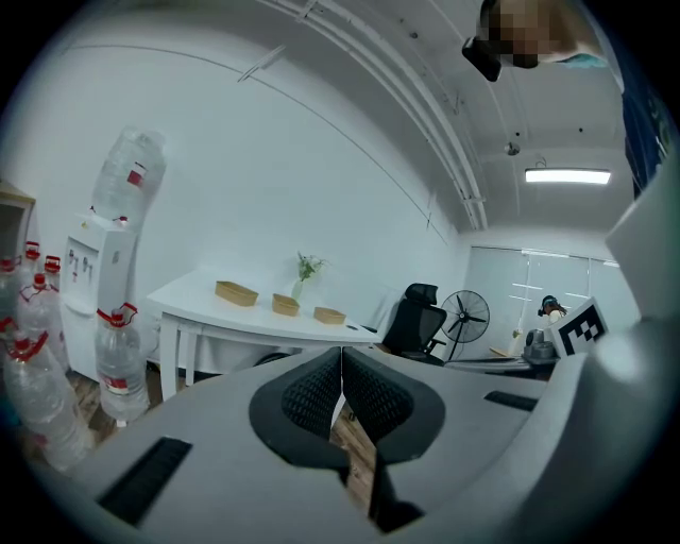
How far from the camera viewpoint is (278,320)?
56.2 centimetres

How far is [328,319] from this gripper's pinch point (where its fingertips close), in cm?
67.1

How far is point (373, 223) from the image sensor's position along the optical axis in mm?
1508

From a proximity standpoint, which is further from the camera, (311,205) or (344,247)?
(344,247)

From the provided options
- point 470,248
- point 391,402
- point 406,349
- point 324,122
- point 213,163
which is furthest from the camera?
point 470,248

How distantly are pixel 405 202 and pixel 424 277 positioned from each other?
1129 millimetres

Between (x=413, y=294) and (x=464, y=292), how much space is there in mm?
1508

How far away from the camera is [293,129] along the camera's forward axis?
0.959 meters

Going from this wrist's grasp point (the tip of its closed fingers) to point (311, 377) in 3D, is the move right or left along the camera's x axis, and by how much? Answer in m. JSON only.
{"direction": "left", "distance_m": 0.023}

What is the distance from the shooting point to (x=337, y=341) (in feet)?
2.079

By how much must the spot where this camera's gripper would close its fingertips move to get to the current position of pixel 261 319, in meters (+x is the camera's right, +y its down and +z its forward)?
(-0.277, 0.113, 0.399)

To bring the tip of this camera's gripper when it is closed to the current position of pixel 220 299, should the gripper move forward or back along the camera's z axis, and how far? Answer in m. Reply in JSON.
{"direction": "forward", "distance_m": 0.409}

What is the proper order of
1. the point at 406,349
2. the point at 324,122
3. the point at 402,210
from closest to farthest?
the point at 324,122, the point at 406,349, the point at 402,210

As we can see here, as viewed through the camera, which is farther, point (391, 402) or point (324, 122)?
point (324, 122)

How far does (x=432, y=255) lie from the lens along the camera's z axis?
2314 millimetres

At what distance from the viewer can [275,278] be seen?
106.0cm

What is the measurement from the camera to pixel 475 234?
8.956ft

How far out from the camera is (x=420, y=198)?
6.466 feet

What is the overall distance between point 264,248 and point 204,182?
56.6cm

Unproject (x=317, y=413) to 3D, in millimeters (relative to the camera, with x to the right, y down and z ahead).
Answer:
(-13, 81, 72)

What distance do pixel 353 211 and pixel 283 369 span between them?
141.2 centimetres

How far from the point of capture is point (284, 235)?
1055mm

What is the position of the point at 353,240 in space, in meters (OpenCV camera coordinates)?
(0.116, -0.266, 1.392)

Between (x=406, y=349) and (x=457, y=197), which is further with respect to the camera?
(x=457, y=197)

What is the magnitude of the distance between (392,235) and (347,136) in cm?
109.0

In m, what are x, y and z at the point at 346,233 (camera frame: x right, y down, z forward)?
(0.058, -0.322, 1.346)

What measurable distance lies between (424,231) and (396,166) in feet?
3.163
